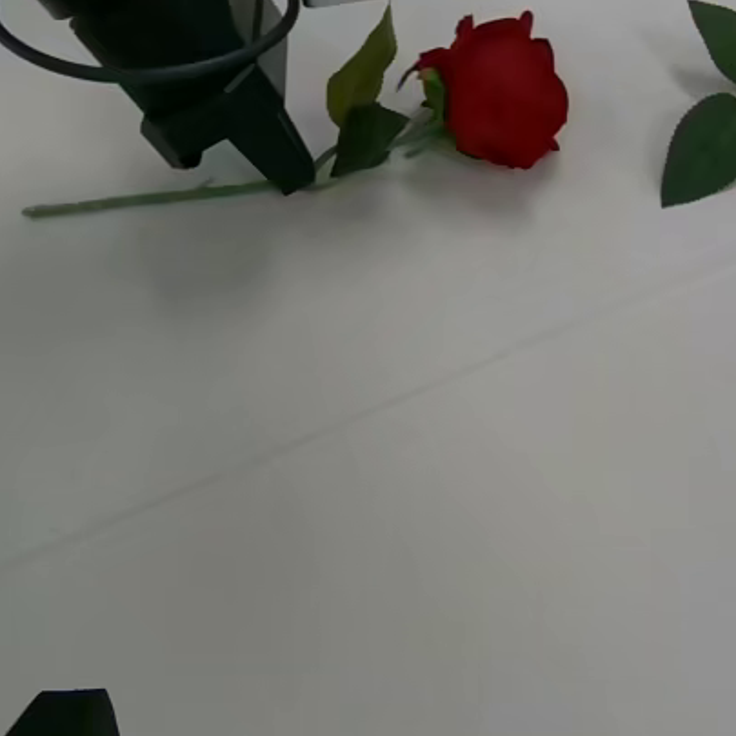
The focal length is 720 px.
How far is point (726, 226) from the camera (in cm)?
36.3
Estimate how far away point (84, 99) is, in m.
0.456
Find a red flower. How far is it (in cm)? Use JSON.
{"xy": [498, 93], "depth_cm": 36.0}
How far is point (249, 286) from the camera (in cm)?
37.4
